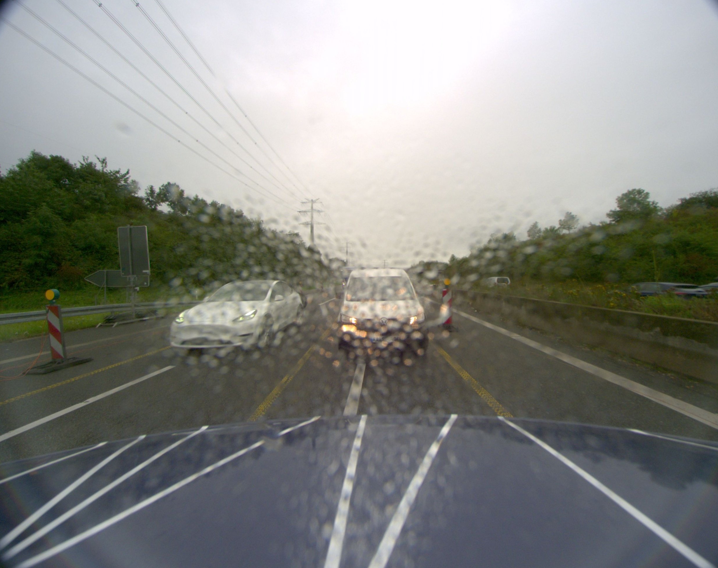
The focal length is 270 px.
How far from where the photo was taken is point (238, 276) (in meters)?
36.3

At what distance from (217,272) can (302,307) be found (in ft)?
96.8

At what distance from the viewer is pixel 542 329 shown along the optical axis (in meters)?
6.99

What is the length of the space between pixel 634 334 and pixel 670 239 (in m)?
54.9

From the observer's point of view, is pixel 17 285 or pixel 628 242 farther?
pixel 628 242

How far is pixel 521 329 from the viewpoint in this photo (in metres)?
7.78

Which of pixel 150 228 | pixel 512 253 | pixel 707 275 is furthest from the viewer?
pixel 512 253

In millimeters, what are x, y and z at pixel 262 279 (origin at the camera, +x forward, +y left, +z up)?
(41700, 14927, 767)

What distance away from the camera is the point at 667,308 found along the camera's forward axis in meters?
5.10

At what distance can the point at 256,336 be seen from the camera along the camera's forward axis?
560 cm

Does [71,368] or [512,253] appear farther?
[512,253]

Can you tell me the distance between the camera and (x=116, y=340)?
8259 millimetres

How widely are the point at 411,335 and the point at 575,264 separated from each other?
184ft

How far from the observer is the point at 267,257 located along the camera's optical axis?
50.5 meters

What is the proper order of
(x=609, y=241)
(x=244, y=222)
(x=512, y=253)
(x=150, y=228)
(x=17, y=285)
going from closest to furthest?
(x=17, y=285) → (x=150, y=228) → (x=609, y=241) → (x=244, y=222) → (x=512, y=253)

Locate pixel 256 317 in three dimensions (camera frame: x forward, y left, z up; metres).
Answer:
(5.87, 2.24, -0.72)

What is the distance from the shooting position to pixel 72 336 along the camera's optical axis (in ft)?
30.1

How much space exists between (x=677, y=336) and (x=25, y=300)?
114 ft

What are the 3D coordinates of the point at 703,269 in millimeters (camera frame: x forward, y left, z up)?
(34186, -45685, 1837)

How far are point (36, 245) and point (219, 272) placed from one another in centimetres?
1478

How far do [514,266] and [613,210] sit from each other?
2216 cm

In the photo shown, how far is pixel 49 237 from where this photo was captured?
74.2ft

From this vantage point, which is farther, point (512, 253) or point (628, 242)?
point (512, 253)
